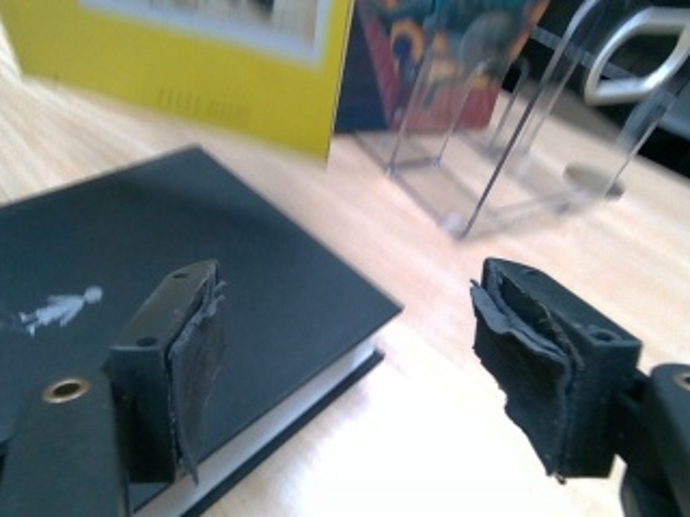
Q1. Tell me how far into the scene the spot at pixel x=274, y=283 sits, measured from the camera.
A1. 7.4 inches

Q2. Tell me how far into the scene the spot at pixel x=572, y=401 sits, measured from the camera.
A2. 2.9 inches

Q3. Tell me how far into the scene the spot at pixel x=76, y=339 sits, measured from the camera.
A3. 5.9 inches

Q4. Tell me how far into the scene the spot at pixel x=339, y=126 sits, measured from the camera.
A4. 14.0 inches

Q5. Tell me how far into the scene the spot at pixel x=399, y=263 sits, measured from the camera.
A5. 10.7 inches

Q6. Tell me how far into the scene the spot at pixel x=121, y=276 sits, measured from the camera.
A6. 6.8 inches

